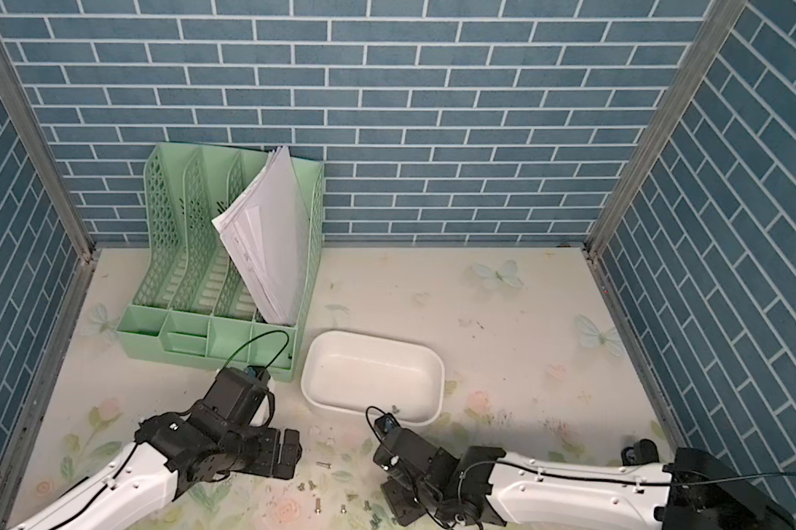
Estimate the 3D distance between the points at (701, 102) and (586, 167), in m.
0.219
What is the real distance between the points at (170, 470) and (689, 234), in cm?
96.5
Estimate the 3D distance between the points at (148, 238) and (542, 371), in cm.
80.5
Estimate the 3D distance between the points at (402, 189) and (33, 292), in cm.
77.8
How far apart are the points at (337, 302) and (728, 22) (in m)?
0.816
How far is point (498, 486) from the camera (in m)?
0.585
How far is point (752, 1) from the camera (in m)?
0.832
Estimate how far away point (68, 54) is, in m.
0.919
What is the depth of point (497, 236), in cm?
126.7
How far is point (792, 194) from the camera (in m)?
0.753
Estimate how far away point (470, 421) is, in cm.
95.7
